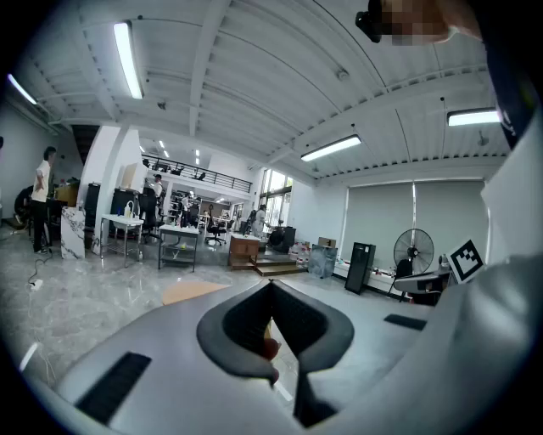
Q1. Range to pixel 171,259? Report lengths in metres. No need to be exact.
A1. 2.1

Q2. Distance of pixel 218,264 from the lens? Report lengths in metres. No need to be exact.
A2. 2.8

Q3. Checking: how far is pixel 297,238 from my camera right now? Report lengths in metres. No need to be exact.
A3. 4.7

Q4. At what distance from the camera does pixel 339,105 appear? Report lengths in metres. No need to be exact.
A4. 1.4

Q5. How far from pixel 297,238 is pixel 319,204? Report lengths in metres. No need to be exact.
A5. 1.5

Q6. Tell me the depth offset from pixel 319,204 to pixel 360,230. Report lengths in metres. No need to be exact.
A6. -1.1

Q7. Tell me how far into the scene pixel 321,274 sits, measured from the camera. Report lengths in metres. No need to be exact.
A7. 3.0

